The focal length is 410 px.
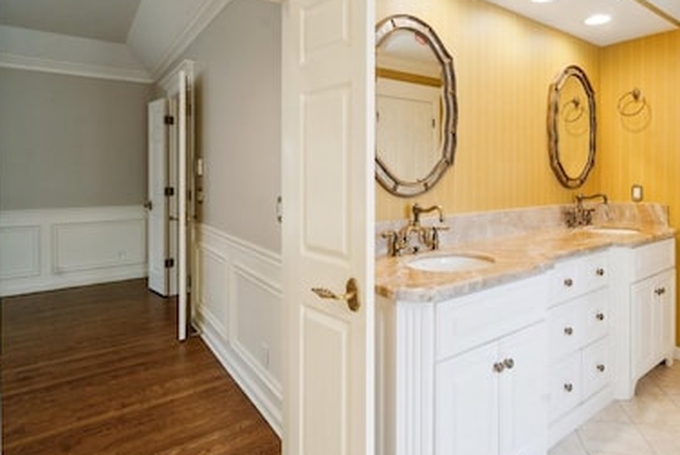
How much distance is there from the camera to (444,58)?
201 centimetres

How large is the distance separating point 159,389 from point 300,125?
2.07 metres

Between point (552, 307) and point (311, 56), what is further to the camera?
point (552, 307)

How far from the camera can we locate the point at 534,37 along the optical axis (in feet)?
7.91

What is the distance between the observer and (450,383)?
143 cm

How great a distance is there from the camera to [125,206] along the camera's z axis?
18.0ft

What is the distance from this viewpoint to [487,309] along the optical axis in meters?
1.48

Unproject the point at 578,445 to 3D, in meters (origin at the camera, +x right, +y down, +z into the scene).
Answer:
(1.16, 1.02, 1.96)

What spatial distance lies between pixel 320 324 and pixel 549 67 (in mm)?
2299

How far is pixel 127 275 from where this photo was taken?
5.57m

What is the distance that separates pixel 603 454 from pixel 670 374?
3.64 ft

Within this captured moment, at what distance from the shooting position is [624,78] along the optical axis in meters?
2.71

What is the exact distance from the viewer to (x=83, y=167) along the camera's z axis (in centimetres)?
523

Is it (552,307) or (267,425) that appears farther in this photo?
(267,425)

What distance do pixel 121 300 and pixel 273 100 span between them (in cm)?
338

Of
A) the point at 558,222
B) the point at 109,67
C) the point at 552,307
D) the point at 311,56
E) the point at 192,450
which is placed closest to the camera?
the point at 311,56

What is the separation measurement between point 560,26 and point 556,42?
111 mm

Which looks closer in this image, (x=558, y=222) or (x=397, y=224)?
(x=397, y=224)

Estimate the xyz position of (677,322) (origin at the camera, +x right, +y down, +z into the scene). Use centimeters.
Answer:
(237, 65, 264)

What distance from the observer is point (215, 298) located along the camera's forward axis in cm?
335

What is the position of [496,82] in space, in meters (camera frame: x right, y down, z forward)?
(0.96, -0.89, 2.27)

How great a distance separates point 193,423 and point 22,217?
3817 millimetres

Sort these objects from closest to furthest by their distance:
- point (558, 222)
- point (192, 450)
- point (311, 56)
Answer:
point (311, 56), point (192, 450), point (558, 222)
